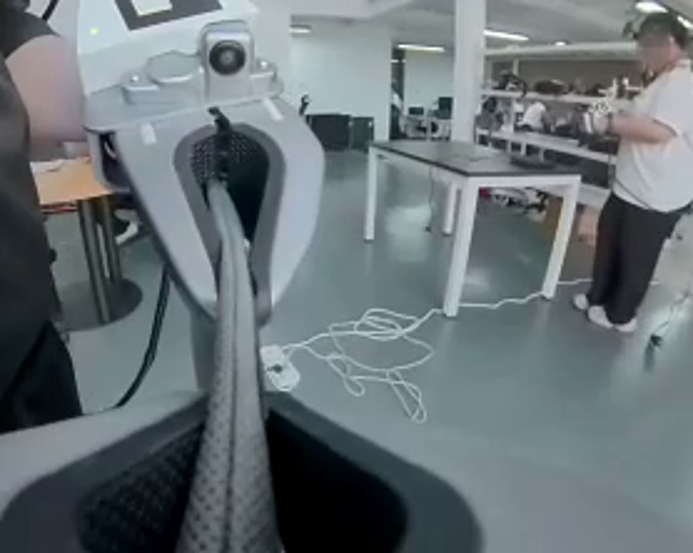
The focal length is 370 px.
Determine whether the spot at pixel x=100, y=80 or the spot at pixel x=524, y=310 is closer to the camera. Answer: The spot at pixel x=100, y=80, it seems.
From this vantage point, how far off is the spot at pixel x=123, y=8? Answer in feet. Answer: Around 0.4 feet.
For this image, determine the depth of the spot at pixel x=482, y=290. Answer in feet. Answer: Approximately 6.6 feet.
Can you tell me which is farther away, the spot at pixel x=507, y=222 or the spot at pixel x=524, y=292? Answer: I'd go with the spot at pixel x=507, y=222.
